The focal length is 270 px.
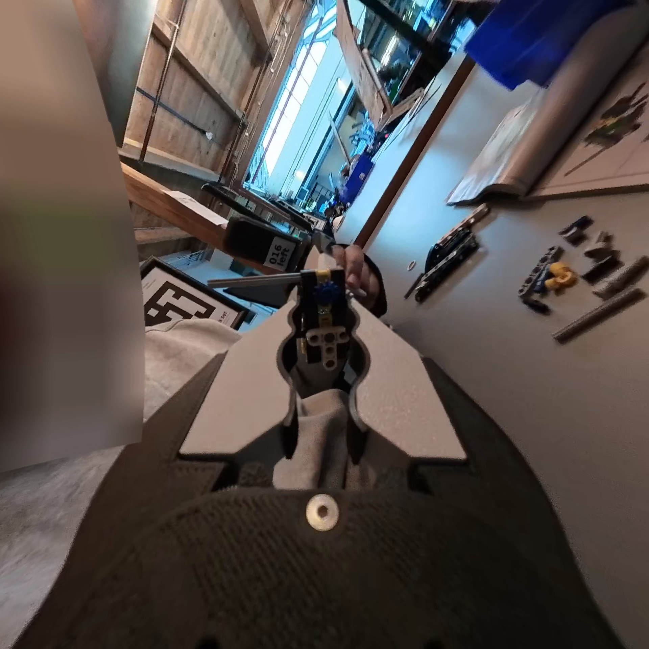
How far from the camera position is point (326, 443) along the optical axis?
0.870 ft

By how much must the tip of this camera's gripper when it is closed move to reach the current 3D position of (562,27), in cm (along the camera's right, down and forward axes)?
(19.5, -22.9, 7.0)

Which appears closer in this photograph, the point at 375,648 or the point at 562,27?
the point at 375,648

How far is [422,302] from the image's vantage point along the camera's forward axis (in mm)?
320

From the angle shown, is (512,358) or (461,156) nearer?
(512,358)

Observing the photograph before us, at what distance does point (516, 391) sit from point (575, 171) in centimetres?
16.7

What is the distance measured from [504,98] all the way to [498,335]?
16.33 inches

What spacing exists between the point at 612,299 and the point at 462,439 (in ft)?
0.431

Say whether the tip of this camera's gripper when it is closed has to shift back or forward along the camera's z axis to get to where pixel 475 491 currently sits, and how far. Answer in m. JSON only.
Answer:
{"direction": "back", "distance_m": 0.096}

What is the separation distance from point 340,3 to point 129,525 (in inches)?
61.92

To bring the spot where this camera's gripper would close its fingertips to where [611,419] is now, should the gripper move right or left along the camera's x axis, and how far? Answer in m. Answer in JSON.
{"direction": "right", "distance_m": 0.121}

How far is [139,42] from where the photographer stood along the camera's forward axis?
1808 mm

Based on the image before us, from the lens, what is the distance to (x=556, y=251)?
7.00 inches

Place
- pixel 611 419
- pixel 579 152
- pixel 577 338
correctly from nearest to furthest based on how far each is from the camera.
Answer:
pixel 611 419 → pixel 577 338 → pixel 579 152

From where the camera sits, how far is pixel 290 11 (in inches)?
191.45

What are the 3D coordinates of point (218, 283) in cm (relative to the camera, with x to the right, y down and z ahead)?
(-5.2, -2.0, 13.4)

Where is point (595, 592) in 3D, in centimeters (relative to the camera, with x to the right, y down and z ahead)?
(9.6, 9.5, 9.6)

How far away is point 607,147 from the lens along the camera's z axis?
0.181 meters

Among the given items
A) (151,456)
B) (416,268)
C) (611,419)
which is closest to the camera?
(151,456)

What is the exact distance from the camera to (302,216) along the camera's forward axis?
1.701m

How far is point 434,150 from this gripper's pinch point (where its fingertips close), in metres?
0.653

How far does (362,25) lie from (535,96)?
22.971 feet

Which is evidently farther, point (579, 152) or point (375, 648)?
point (579, 152)

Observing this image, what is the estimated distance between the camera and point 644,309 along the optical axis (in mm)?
123

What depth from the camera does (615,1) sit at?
0.191 meters

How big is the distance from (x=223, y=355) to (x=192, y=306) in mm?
769

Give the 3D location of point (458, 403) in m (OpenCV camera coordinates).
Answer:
(0.038, 0.022, 0.076)
